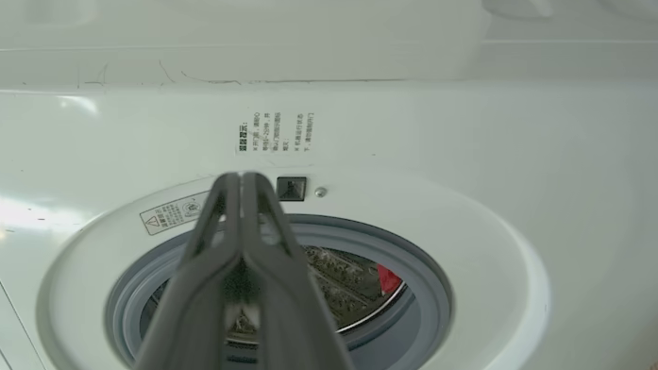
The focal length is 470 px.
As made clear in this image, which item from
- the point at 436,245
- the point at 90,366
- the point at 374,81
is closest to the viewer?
the point at 374,81

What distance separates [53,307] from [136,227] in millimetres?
137

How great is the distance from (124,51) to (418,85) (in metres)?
0.191

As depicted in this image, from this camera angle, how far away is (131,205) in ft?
1.121

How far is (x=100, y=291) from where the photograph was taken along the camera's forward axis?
0.404 m

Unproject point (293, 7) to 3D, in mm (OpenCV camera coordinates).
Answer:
(-29, -148, 381)

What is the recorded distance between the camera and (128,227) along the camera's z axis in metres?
0.357

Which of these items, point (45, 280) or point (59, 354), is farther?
point (59, 354)

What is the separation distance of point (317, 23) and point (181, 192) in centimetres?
16.6

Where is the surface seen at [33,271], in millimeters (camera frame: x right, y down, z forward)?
(-243, 73, 351)

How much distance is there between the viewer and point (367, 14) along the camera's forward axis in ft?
1.235

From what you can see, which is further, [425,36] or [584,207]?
[584,207]

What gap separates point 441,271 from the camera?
1.494ft

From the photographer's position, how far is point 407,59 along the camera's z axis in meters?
0.314

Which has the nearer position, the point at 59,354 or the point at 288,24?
the point at 288,24

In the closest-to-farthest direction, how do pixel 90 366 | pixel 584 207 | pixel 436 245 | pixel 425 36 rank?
pixel 425 36 < pixel 584 207 < pixel 436 245 < pixel 90 366

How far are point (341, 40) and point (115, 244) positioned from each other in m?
0.243

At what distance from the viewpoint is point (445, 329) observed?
513mm

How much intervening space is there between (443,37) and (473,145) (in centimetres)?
8.3

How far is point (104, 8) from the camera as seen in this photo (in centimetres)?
34.8

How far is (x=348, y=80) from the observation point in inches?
11.30

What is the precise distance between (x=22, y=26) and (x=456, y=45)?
316 millimetres

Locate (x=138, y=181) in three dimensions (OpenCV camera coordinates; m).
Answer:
(-0.131, -0.002, 0.305)
